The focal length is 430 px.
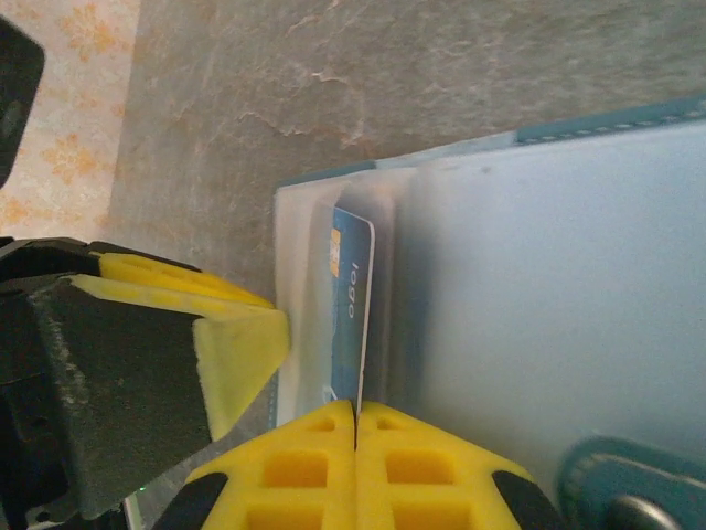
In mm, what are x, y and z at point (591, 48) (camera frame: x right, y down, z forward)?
(45, -41, 82)

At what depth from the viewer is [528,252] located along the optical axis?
0.269ft

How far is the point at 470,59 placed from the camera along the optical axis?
104 mm

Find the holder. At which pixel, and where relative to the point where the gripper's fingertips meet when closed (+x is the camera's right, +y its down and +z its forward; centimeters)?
(596, 127), offset (4.4, -6.0, -1.4)

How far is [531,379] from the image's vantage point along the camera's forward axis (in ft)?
0.264

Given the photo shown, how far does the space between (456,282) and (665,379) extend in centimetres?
4.2

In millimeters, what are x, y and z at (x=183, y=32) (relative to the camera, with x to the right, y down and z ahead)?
(-120, -158, 295)

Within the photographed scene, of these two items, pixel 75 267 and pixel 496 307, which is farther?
pixel 75 267

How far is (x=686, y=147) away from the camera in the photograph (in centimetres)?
6.5

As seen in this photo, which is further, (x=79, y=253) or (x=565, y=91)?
(x=79, y=253)

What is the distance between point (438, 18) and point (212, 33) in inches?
7.27

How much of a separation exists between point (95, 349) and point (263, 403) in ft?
0.279

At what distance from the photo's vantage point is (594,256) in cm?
7.2

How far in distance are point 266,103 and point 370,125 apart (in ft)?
0.247

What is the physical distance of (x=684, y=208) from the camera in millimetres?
64

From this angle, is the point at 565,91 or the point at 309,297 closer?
the point at 565,91

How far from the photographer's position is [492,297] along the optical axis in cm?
8.8

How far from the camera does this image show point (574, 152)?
76 mm
